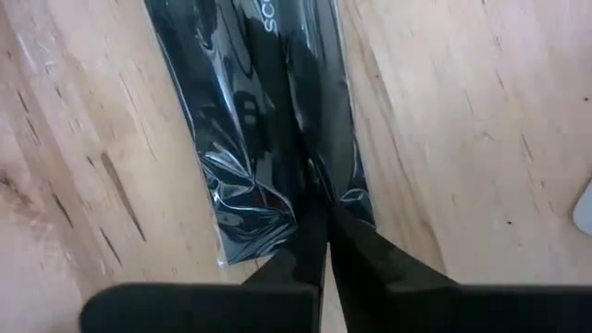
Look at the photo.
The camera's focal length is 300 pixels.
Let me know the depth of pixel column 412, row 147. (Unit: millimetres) 107 mm
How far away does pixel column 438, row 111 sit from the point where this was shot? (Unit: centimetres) 10.6 cm
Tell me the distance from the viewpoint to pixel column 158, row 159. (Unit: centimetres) 10.8 cm
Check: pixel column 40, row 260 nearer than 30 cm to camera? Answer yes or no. yes
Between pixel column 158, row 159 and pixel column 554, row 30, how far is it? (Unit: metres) 0.147 m
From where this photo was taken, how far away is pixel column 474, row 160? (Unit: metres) 0.108 m
